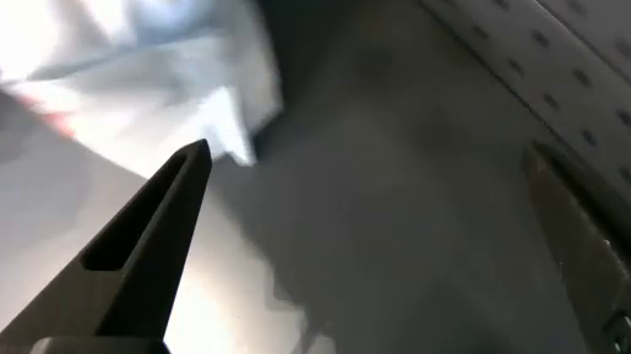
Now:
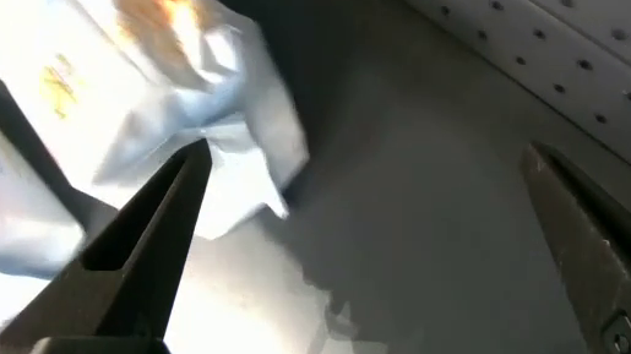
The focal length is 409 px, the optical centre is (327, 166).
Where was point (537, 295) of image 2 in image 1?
[418, 222]
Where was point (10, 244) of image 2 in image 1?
out of view
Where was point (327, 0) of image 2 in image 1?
out of view
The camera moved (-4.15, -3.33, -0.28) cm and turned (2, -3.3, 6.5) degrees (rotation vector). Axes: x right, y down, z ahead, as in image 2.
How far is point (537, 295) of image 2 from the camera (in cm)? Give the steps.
Same point in image 1: (418, 222)
Lens distortion: small
Corrected for the turn = (418, 222) rotated by (-2, 3.3, -6.5) degrees = (450, 225)
Shift in x = 450 - 537 = -87 px
Pixels from centre = 450 - 327 = 123 px
Depth = (focal length · move right - pixels from centre · move ahead) / shift = (409 · (-4.15) - 123 · (-0.28)) / (-87) = (-1697.35 - (-34.44)) / (-87) = -1662.91 / (-87) = 19.1 cm
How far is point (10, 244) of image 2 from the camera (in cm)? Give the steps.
Same point in image 1: out of view, so can't triangulate
Depth ≈ 17.3 cm
